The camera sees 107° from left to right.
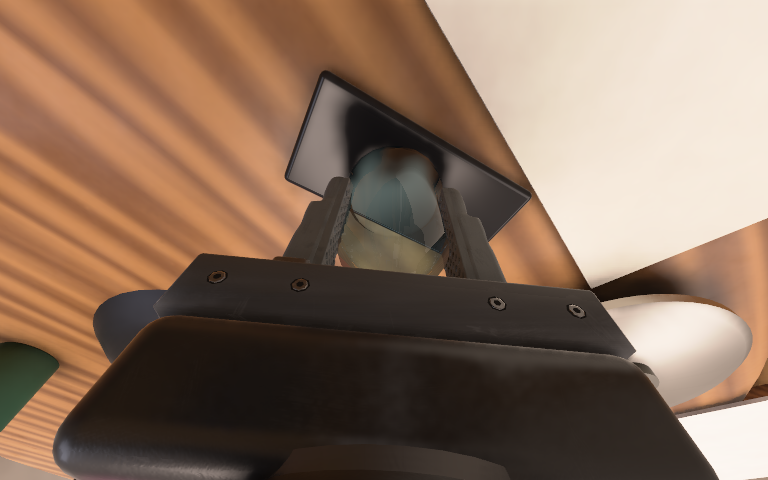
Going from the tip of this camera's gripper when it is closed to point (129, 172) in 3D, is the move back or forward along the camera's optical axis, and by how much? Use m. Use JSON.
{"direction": "forward", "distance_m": 0.027}

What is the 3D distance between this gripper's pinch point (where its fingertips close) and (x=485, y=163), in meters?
0.063

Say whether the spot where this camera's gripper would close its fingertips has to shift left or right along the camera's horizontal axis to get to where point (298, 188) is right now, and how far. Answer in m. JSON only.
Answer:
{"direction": "left", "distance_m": 0.063}

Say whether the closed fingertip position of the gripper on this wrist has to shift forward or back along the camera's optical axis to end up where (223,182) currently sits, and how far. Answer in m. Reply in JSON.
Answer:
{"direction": "forward", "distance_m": 0.028}

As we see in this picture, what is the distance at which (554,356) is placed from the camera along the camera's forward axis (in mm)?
61

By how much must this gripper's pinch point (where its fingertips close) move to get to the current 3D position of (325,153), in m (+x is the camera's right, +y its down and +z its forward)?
(-0.040, -0.027, 0.005)

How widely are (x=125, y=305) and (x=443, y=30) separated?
0.334 metres

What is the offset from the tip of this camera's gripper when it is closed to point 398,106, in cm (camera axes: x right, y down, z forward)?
(0.2, -5.0, -0.4)

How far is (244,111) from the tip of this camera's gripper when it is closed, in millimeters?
99

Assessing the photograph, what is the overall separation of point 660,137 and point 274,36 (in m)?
0.211

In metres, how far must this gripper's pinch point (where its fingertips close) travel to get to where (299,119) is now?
0.071

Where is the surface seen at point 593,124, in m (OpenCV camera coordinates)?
(0.113, -0.062, 0.153)

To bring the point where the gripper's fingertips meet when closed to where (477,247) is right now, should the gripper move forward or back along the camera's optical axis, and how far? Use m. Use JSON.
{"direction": "back", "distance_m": 0.049}

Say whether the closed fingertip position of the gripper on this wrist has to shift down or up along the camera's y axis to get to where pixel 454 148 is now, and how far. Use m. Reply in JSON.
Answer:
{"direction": "up", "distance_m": 0.029}

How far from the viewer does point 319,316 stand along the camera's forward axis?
0.065m

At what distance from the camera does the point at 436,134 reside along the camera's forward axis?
6.54 inches

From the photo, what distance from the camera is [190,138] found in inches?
6.84

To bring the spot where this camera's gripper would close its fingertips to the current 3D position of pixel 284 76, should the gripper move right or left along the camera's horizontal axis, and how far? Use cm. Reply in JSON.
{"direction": "left", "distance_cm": 5.9}

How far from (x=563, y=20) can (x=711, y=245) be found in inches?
7.87

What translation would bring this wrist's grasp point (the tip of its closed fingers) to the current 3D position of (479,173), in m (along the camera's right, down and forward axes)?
(0.052, -0.016, 0.009)
